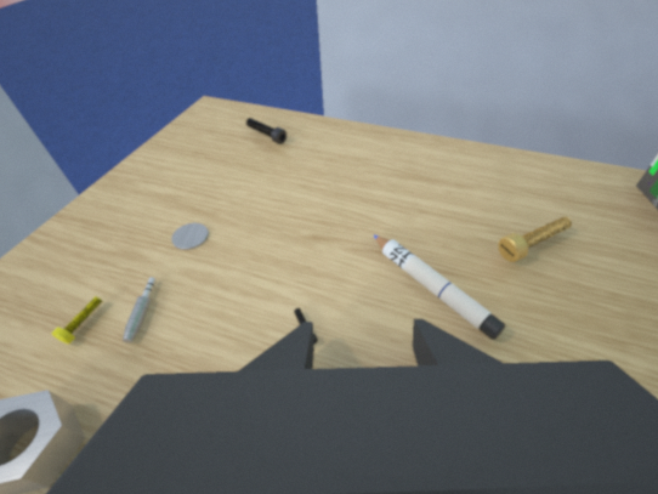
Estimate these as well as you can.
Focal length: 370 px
### Can you see whether the nut located at 4,437 or the coin located at 189,236 is farther from the camera?
The coin.

### The surface at 51,233 and the pen located at 442,288: distance?
24.2cm.

### State how much farther from the camera the surface at 51,233 is than the bolt located at 520,244.
4.5cm.

### What distance separates the bolt located at 520,244 from the nut located at 4,437?
25.1cm.

### Is the surface at 554,227 farther from the camera than the surface at 574,465, or is it the other way around?
The surface at 554,227.

